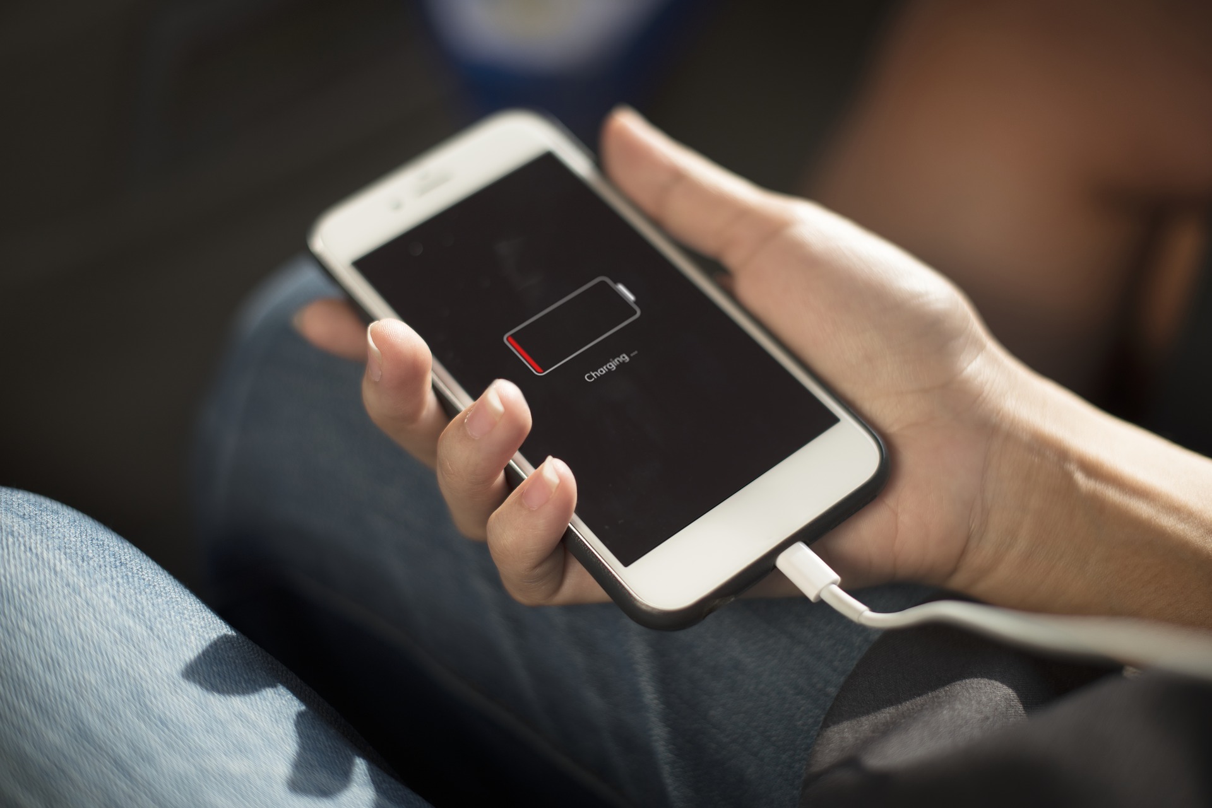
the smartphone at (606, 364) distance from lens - 29 cm
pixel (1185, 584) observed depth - 27 cm
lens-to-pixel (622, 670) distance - 28 cm
